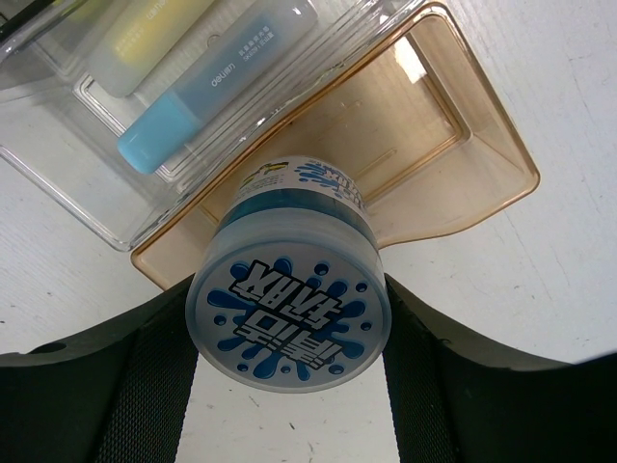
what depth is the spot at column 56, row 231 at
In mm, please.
I'd estimate 241 millimeters.

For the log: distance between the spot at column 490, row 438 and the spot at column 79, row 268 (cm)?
~27.0 centimeters

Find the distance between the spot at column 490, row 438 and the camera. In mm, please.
Maybe 60 millimeters.

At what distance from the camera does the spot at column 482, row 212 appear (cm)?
The spot at column 482, row 212 sits about 15.1 centimeters away.

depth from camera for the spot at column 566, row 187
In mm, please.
It's about 211 millimeters away.

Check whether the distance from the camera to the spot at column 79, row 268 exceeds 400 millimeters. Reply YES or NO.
NO

